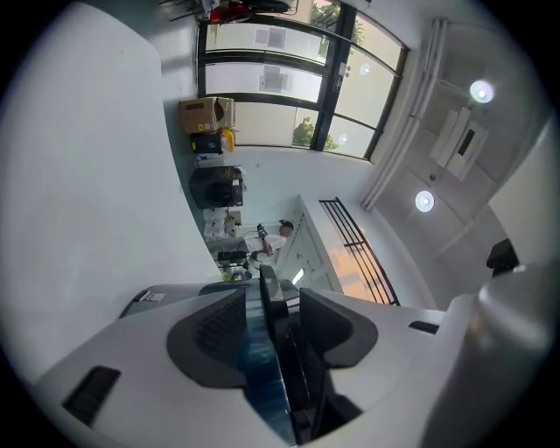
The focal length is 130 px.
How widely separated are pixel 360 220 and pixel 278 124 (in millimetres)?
3405

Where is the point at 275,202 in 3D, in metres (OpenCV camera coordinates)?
(-0.045, -0.607, 3.641)

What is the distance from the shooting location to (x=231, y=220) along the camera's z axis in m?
3.578

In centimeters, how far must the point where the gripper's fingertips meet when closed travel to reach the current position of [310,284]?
404.2

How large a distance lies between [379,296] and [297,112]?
415.0 centimetres

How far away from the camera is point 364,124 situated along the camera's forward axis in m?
2.538

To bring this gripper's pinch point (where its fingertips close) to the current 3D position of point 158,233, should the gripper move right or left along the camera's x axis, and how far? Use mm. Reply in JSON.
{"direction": "left", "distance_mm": 243}

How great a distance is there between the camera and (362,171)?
3.324 meters

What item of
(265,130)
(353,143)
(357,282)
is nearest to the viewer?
(357,282)

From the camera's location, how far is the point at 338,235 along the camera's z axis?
274.5cm

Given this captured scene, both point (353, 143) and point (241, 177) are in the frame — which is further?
point (353, 143)

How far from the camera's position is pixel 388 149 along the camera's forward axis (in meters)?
2.741

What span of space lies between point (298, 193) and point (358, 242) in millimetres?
1984

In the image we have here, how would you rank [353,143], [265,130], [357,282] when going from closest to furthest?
[357,282], [265,130], [353,143]

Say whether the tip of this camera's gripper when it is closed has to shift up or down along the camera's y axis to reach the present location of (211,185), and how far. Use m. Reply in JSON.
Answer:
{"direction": "up", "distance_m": 0.670}

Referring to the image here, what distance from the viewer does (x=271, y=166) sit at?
2.841 m

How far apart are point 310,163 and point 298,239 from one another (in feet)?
8.391

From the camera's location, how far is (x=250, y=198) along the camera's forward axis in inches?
132.62

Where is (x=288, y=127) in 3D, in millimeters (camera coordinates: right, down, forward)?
(250, -2107, 2486)

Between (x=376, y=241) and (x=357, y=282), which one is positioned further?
(x=376, y=241)

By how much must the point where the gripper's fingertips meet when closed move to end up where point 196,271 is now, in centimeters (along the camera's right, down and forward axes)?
(-27.4, 10.4, 27.7)

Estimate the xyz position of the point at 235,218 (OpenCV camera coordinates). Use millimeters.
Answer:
(-1173, -173, 3693)

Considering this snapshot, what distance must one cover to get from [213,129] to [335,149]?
289.6cm

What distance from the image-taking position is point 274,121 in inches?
92.20

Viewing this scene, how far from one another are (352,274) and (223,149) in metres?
3.222

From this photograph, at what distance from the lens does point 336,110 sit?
2275 mm
